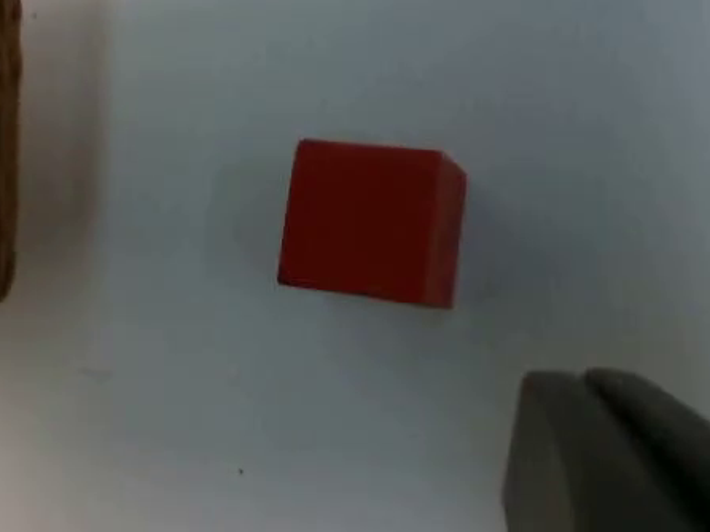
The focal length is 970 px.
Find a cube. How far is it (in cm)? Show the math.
Position in the image: (373, 222)
Edge pixels: (287, 209), (460, 232)
Span in the image = sqrt((460 - 287)^2 + (232 - 209)^2) = 175 px
Actual span: about 6.3 cm
Depth = focal length * actual span / span in the image = 970 * 6.3 / 175 = 34.9 cm
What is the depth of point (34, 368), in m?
0.42
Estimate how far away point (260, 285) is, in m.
0.38
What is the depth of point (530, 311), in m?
0.34
